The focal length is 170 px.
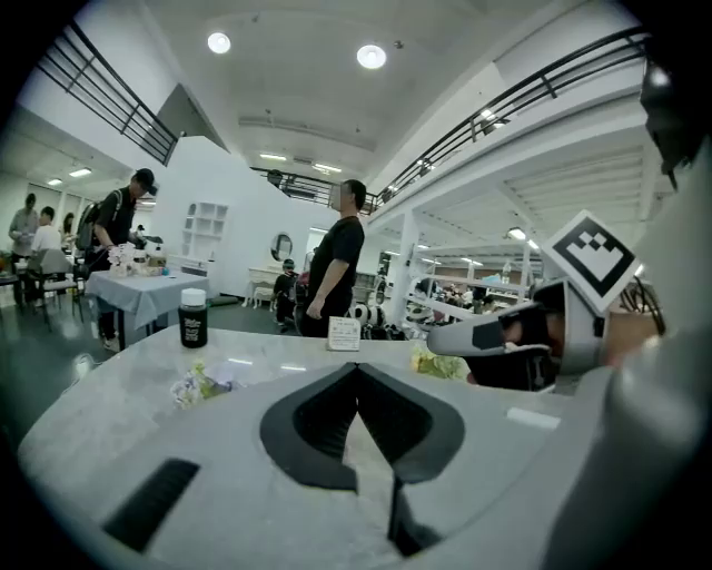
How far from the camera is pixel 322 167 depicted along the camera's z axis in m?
6.78

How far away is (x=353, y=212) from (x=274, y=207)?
2.82 metres

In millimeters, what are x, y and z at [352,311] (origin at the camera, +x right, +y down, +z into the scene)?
(-72, 575, 3025)

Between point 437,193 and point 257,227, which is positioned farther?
point 257,227

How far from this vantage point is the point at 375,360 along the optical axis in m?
0.54

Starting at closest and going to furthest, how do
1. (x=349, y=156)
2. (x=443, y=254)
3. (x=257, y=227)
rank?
(x=443, y=254)
(x=257, y=227)
(x=349, y=156)

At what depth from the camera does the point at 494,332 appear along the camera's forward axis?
0.11 meters

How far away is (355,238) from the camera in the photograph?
1.02 metres

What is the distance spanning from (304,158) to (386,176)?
388.6 centimetres

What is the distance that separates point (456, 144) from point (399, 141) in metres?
2.58

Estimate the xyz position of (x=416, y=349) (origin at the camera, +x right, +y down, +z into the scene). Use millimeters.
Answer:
(202, 232, 521)

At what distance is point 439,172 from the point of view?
2108mm

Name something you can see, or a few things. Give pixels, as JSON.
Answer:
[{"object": "white lid", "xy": [194, 297]}]

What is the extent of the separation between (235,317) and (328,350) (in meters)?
2.48

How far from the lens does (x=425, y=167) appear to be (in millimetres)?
3074

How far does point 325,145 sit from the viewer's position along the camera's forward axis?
5.62 m

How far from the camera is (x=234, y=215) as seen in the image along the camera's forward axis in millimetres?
2806

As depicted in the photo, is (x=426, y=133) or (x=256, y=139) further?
(x=256, y=139)
